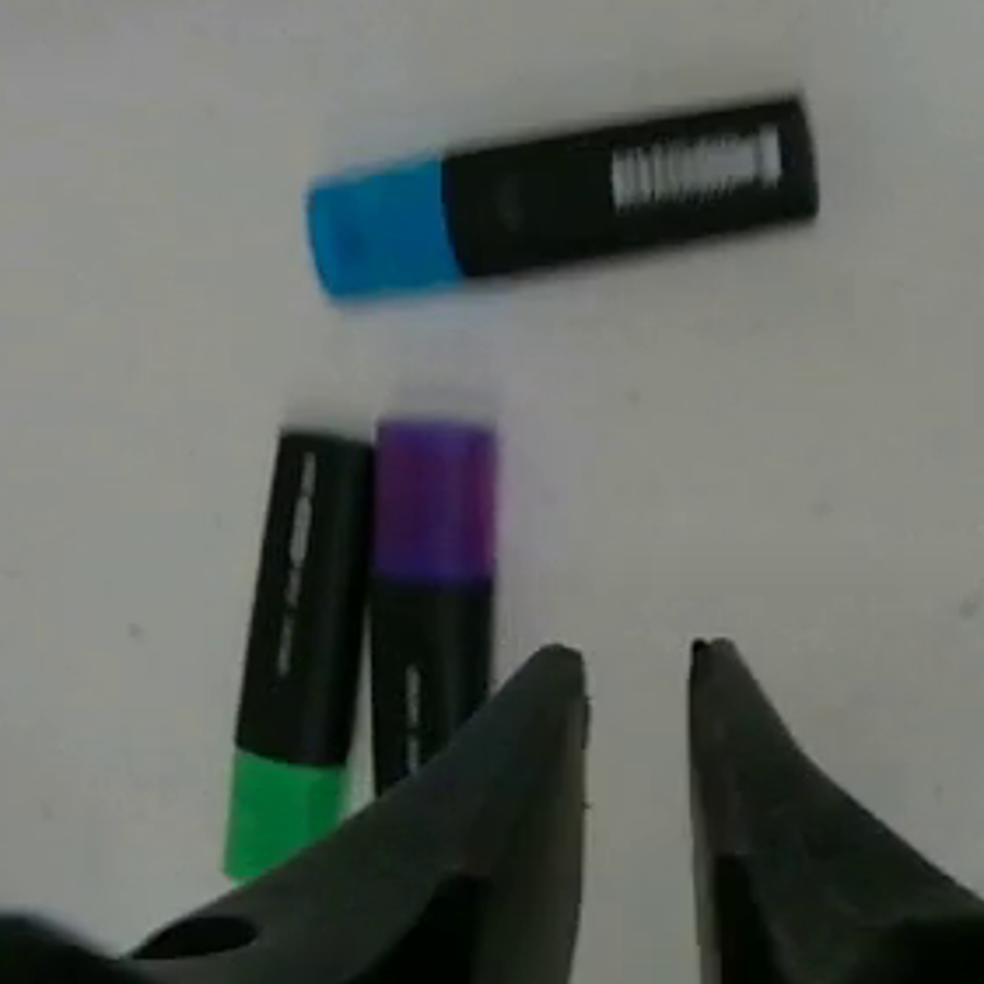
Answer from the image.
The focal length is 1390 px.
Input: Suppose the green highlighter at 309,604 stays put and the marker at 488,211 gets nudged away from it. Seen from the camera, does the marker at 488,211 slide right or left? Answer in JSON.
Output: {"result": "right"}
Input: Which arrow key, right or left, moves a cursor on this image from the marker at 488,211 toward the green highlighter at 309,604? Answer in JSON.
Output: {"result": "left"}
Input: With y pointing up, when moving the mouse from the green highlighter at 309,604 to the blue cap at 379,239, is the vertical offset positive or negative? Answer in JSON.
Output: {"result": "positive"}
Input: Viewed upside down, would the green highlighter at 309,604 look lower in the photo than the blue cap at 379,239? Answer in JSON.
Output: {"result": "no"}
